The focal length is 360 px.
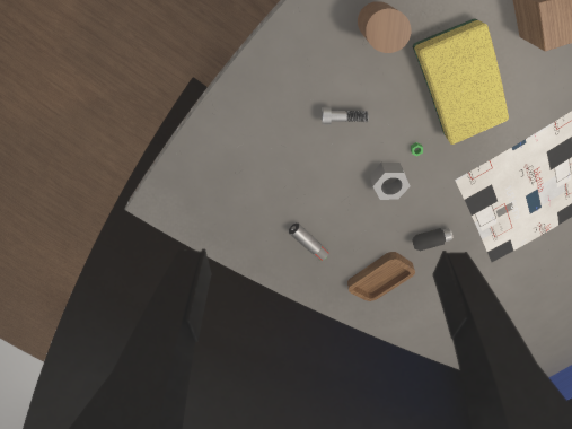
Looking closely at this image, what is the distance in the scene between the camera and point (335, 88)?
33.4 cm

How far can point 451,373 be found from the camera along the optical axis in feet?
4.007

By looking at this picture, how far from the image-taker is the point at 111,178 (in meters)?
1.533

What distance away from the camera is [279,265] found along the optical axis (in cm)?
51.4

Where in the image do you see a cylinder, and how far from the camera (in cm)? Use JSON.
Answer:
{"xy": [384, 27], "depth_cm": 25.4}

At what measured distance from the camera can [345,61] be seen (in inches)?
12.38

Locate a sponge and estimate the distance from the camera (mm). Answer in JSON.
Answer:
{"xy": [463, 79], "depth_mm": 296}

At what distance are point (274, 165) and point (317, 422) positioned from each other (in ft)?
1.945

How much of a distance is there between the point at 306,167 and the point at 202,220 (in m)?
0.156

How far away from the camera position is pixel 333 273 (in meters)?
0.526

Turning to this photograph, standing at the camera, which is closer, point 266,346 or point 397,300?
point 397,300

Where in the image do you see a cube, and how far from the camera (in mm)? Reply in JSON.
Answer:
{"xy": [547, 16], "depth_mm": 221}

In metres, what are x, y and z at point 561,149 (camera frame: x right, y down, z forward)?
(0.364, -0.080, 0.369)

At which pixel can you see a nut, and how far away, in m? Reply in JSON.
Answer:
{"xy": [416, 151], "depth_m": 0.378}

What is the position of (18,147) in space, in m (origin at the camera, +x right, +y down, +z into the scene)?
(-1.329, -0.307, 1.403)

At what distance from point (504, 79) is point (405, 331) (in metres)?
0.507

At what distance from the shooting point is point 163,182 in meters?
0.414

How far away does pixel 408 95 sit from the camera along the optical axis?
1.100ft

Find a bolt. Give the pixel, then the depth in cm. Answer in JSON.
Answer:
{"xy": [342, 116], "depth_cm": 33.9}

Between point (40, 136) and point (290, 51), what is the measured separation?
1580 millimetres
